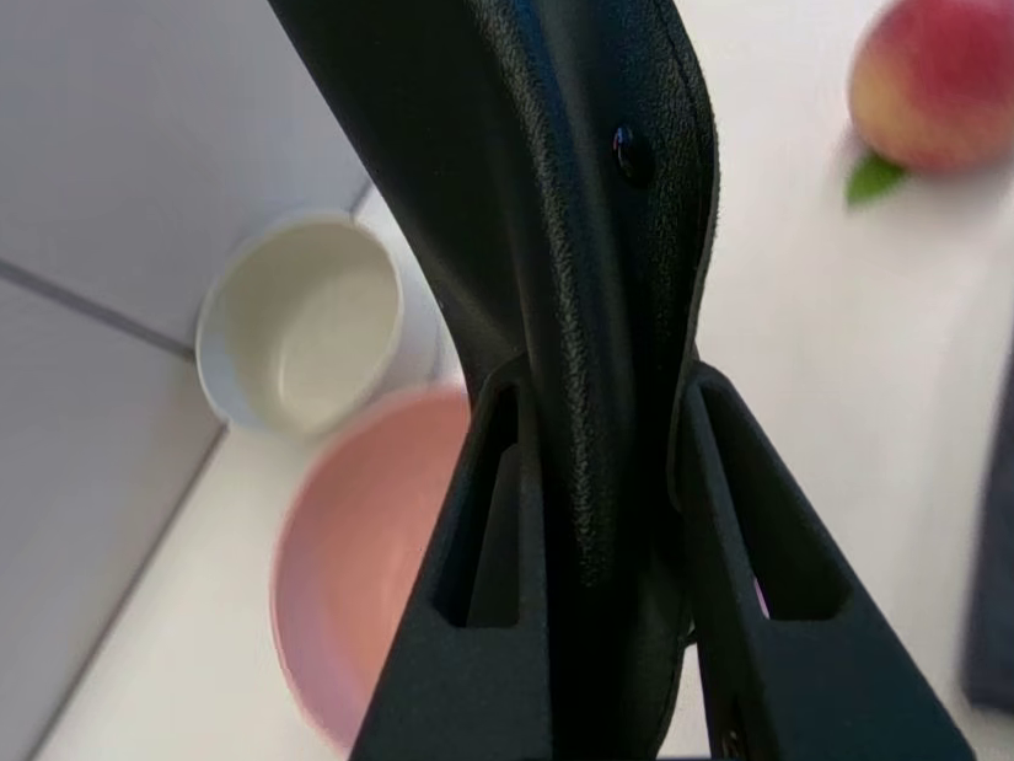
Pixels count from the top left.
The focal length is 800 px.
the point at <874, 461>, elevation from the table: 0 mm
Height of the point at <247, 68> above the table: 109 mm
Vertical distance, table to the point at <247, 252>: 57 mm
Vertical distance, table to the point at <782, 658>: 272 mm
